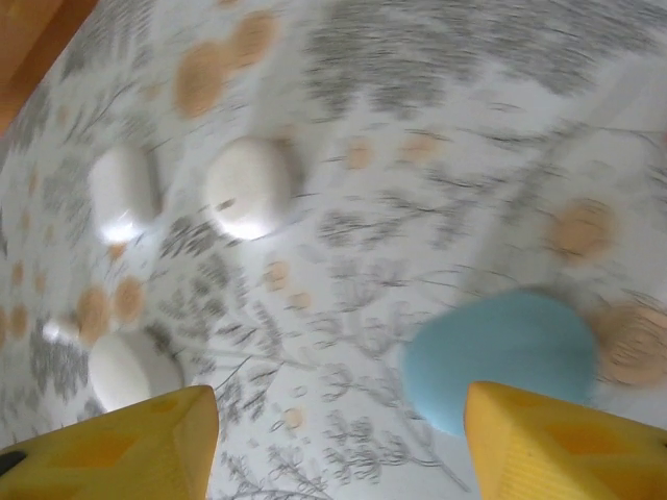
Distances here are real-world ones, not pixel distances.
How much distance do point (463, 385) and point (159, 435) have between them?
9.2cm

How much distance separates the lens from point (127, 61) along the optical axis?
27.7 centimetres

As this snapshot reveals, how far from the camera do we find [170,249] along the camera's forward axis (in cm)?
24.1

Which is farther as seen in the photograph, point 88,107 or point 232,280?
point 88,107

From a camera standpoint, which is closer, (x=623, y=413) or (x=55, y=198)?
(x=623, y=413)

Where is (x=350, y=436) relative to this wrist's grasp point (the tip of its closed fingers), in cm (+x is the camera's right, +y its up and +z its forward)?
(0.5, -4.5, 8.0)

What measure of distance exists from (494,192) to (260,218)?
9.9cm

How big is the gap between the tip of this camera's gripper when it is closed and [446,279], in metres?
0.080

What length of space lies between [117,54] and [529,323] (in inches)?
12.28

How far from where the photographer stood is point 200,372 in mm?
221

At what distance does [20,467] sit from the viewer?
0.061 metres

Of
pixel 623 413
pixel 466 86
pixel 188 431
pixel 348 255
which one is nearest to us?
pixel 188 431

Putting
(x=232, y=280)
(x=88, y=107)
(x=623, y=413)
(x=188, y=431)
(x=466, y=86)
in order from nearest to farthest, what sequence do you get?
(x=188, y=431) → (x=623, y=413) → (x=466, y=86) → (x=232, y=280) → (x=88, y=107)

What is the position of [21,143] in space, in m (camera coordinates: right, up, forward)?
(-0.273, 0.092, 0.349)

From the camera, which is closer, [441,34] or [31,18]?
[441,34]

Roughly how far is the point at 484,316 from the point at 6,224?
405mm

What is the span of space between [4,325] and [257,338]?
0.280 meters

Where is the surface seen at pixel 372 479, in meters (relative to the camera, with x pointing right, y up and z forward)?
(0.015, -0.095, 0.167)

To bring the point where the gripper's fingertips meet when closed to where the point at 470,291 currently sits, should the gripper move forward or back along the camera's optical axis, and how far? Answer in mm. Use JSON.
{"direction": "forward", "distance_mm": 60}

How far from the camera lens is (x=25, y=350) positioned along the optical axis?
12.58 inches

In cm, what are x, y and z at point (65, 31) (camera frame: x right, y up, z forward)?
(-21.0, 16.9, 31.1)

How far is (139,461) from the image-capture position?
6.1 cm

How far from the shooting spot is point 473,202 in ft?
0.508

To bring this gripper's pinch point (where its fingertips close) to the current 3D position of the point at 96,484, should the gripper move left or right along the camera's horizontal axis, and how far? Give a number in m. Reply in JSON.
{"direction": "left", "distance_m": 0.035}

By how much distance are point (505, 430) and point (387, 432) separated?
10.1cm

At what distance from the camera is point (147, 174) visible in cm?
24.5

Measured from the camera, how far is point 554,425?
7.0 cm
